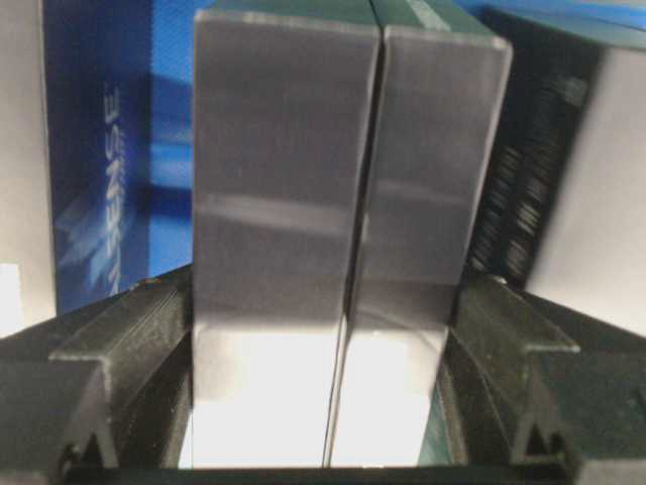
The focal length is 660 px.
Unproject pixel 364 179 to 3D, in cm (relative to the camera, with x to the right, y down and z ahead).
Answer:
(0.8, -1.3, 11.5)

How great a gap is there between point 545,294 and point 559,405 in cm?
6.2

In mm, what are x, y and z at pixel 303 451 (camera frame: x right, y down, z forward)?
(-4, 44, 145)

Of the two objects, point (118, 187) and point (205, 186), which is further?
point (118, 187)

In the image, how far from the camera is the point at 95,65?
0.499 feet

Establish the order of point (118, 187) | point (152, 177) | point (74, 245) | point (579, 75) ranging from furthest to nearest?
point (152, 177) > point (118, 187) > point (74, 245) > point (579, 75)

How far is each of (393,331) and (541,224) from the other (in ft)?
0.13

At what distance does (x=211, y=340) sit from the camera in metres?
0.13

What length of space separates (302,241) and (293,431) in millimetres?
47

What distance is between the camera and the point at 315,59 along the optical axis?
4.04 inches

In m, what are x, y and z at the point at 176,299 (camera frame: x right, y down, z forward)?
(-0.027, 0.009, 0.124)

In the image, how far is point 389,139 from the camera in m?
0.11

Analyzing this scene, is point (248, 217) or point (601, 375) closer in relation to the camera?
point (601, 375)

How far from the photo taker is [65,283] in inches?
5.76

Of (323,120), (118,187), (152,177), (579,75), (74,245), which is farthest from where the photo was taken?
(152,177)

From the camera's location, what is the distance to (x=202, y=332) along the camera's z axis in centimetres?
12.8

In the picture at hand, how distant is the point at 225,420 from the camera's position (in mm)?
141

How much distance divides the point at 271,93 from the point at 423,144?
2.7 cm

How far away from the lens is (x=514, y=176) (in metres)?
0.15

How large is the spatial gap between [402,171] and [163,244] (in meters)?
0.14

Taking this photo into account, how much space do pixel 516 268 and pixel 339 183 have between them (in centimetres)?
5.6

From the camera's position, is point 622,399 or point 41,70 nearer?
point 622,399

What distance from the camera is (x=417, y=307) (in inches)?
4.97
